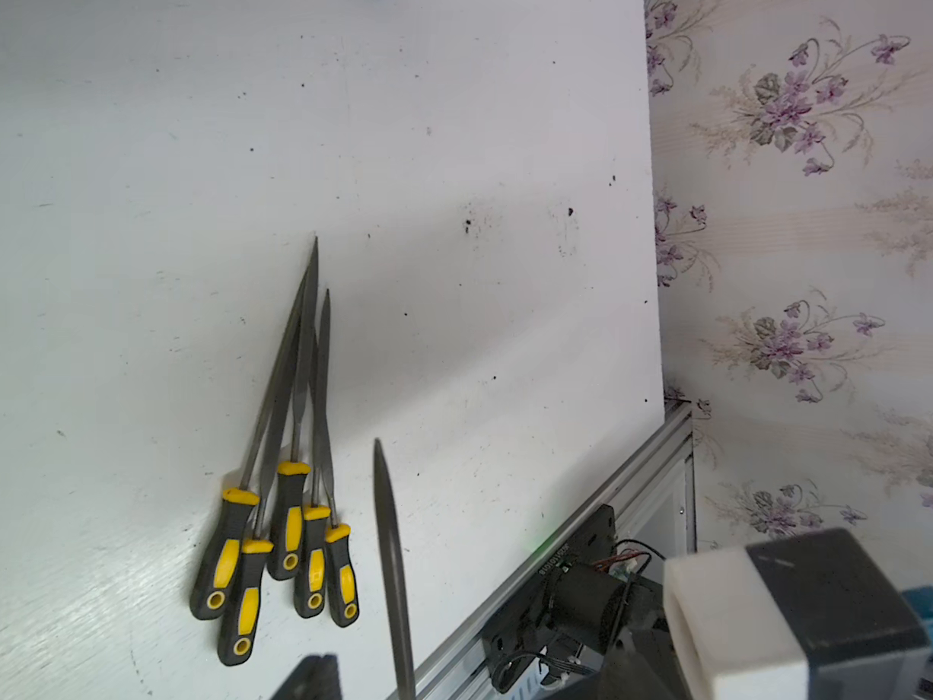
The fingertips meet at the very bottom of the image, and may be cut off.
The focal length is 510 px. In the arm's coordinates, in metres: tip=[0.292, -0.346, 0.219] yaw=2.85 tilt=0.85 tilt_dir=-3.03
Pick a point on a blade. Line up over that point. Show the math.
Blade: at (310, 294)
Spot straight below the gripper: (150, 448)
Gap right in the image: about 0.082 m
Gap up in the image: about 0.066 m
Image right, in the arm's axes = (cos(yaw), sin(yaw)) = (cos(2.85), sin(2.85)) = (-0.958, 0.287)
Image up, in the arm's axes = (-sin(yaw), cos(yaw)) = (-0.287, -0.958)
Move = gap right * image right + gap up * image up = 0.082 * (-0.958, 0.287) + 0.066 * (-0.287, -0.958) = (-0.097, -0.040) m
New position = tip + move = (0.292, -0.346) + (-0.097, -0.040) = (0.195, -0.386) m
Distance to move = sqrt((-0.097)^2 + (-0.040)^2) = 0.105 m
Lined up already (within 0.02 m)? 0.105 >= 0.02, so no
